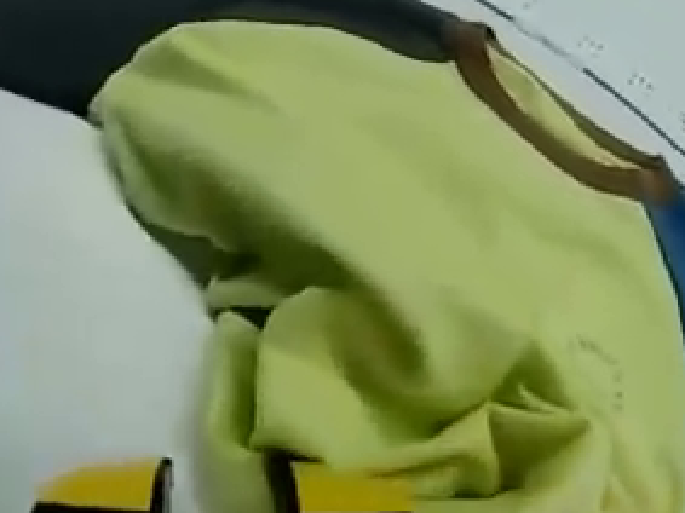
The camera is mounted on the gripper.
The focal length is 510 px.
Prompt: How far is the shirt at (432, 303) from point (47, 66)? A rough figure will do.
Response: Measured point to point, the shirt at (432, 303) and point (47, 66) are 7 inches apart.

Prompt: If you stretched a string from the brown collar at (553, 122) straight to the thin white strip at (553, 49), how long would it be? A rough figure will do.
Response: Between the brown collar at (553, 122) and the thin white strip at (553, 49), the distance is 4 inches.

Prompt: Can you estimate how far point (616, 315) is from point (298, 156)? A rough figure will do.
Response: distance from point (298, 156) to point (616, 315) is roughly 5 inches

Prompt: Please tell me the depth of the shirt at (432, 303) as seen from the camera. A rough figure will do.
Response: From the viewpoint of this photo, the shirt at (432, 303) is 5 inches away.

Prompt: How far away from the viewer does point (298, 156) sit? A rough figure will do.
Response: The range from the camera to point (298, 156) is 7 inches.

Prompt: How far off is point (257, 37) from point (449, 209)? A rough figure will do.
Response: From point (449, 209) to point (257, 37) it is 4 inches.

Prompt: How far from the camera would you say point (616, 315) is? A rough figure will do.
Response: As far as I can tell, point (616, 315) is 7 inches from the camera.

